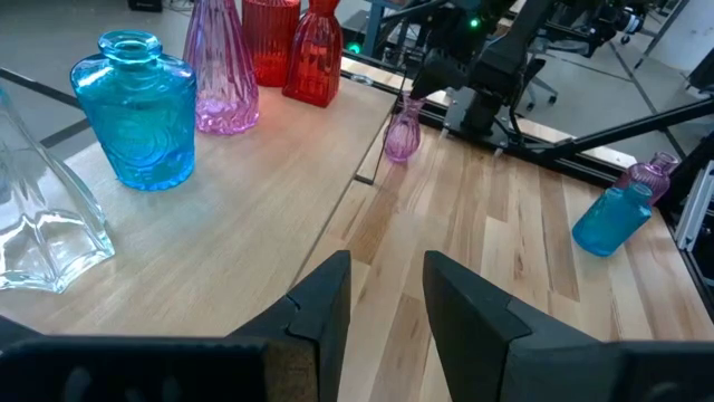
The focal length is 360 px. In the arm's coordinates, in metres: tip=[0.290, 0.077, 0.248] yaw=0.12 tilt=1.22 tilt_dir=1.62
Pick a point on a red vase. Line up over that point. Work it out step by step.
Red vase: pixel (316, 57)
Where the gripper would land: below the image
Offset right in the image ≈ -0.046 m
Offset up in the image ≈ 0.301 m
Image right, in the arm's axes = (cos(yaw), sin(yaw)) = (cos(0.12), sin(0.12)) = (0.993, 0.120)
Image up, in the arm's axes = (-sin(yaw), cos(yaw)) = (-0.120, 0.993)
Move = offset right × image right + offset up × image up = -0.046 × (0.993, 0.120) + 0.301 × (-0.120, 0.993) = (-0.082, 0.293) m
New position = tip + move = (0.290, 0.077) + (-0.082, 0.293) = (0.208, 0.370) m
Distance to move = √((-0.082)² + 0.293²) = 0.304 m
Lined up before moving (within 0.02 m)? 0.304 ≥ 0.02, so no
